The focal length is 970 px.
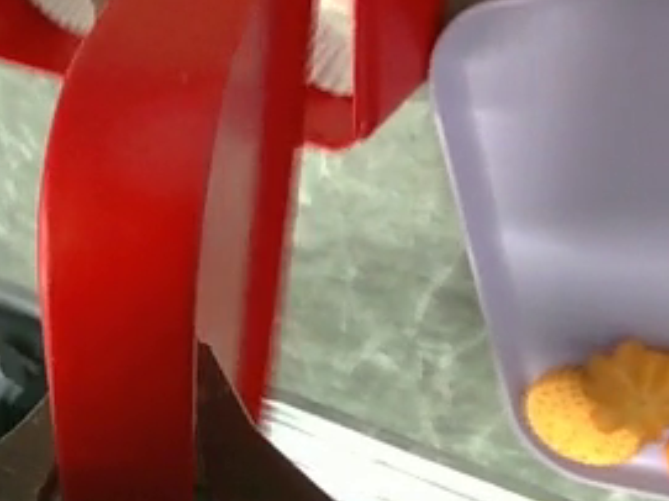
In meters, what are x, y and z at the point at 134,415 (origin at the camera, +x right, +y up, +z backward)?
(-0.016, -0.014, -0.078)

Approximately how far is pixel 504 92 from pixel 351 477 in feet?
0.879

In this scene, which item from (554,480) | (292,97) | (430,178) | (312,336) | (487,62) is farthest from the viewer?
(312,336)

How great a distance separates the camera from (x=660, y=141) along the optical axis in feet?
1.146

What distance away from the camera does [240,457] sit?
0.316 feet

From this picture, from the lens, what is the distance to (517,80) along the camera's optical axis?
0.363 m

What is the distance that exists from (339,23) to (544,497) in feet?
0.824

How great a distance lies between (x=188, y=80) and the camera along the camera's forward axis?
2.91 inches

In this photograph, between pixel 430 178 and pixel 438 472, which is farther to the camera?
pixel 438 472

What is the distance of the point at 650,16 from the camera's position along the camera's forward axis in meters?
0.327

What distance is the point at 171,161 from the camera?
0.072 meters

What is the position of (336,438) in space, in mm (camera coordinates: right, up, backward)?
(0, -103, -540)

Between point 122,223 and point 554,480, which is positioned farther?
point 554,480

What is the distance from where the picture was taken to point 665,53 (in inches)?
13.06

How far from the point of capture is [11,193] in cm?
57.8

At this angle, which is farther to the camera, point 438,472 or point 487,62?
point 438,472

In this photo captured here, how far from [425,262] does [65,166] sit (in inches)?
14.64

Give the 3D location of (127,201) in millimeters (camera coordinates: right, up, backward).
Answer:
(-15, 4, -71)

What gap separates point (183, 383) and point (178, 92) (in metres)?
0.023

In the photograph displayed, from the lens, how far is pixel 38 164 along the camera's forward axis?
54.5 cm

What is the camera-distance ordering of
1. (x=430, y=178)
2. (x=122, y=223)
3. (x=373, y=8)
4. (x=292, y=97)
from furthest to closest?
(x=430, y=178)
(x=373, y=8)
(x=292, y=97)
(x=122, y=223)

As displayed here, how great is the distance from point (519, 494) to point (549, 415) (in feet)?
0.258

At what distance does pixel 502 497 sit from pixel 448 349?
91 mm
